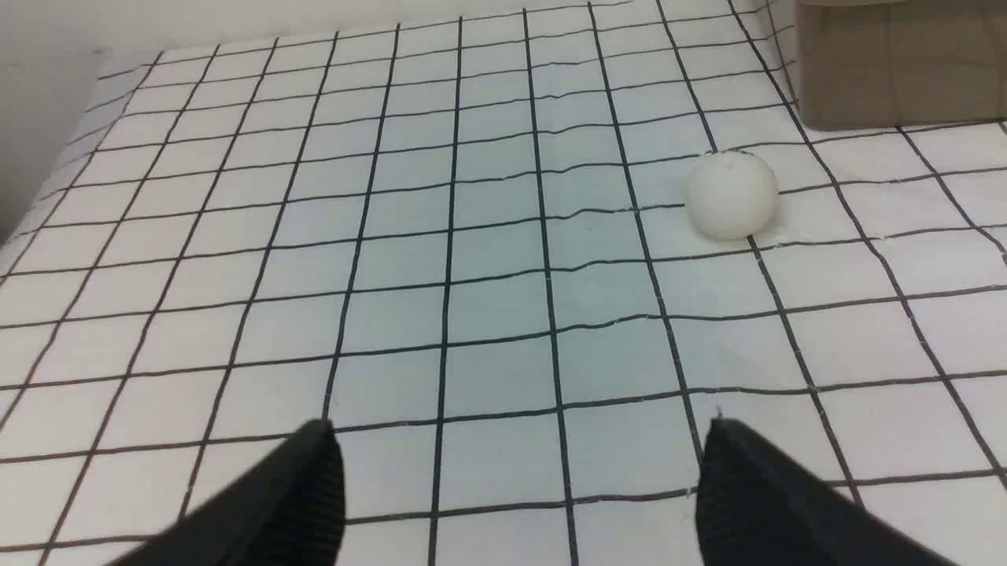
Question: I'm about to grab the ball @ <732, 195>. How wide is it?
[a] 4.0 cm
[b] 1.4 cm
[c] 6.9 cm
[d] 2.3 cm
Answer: [a]

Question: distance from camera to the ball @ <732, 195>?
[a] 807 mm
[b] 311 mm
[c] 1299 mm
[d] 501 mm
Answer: [b]

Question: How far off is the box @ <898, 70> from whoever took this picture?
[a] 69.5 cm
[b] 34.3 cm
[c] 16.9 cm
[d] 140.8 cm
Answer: [b]

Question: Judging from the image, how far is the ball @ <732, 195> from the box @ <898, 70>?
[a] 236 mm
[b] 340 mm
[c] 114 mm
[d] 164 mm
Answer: [c]

